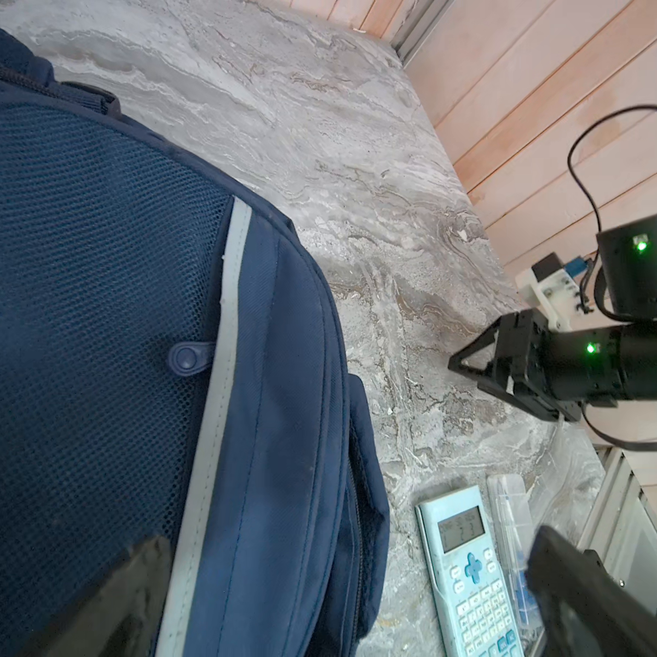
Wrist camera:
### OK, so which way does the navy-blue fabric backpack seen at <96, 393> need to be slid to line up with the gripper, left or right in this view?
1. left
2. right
2

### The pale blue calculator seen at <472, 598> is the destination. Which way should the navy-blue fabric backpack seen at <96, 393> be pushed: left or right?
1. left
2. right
2

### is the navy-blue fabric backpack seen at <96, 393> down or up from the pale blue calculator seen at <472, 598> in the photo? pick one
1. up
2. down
1

